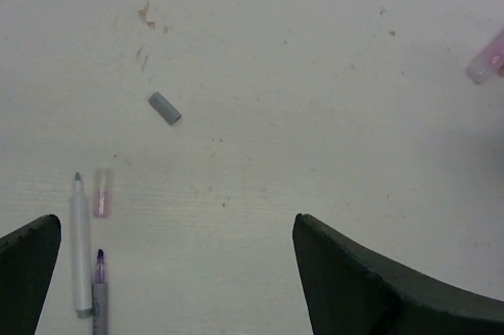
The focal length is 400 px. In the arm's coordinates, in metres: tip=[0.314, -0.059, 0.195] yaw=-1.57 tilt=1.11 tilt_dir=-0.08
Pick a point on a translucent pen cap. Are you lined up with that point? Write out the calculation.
Translucent pen cap: pixel (102, 189)
Where the gripper would land if lowered vertically: (153, 241)
Offset right in the image: about -0.043 m
Offset up in the image: about 0.041 m
Image right, in the arm's axes = (cos(yaw), sin(yaw)) = (cos(-1.57), sin(-1.57)) = (0.001, -1.000)
Image up, in the arm's axes = (-sin(yaw), cos(yaw)) = (1.000, 0.001)
Move = offset right * image right + offset up * image up = -0.043 * (0.001, -1.000) + 0.041 * (1.000, 0.001) = (0.041, 0.043) m
Goal = tip + move = (0.314, -0.059) + (0.041, 0.043) = (0.355, -0.016) m
Distance to move = sqrt(0.041^2 + 0.043^2) = 0.059 m
Lined up (within 0.02 m)? 0.059 >= 0.02, so no
